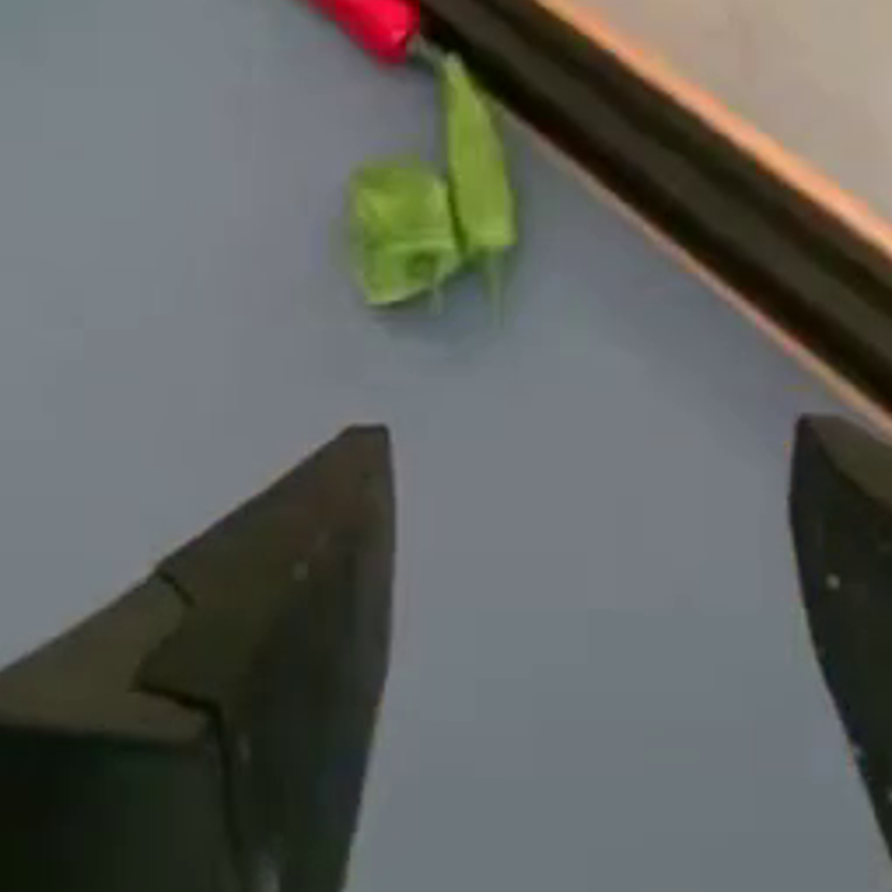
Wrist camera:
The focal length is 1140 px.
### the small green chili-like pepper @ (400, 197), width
0.9 in

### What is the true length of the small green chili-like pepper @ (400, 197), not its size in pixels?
1.2 in

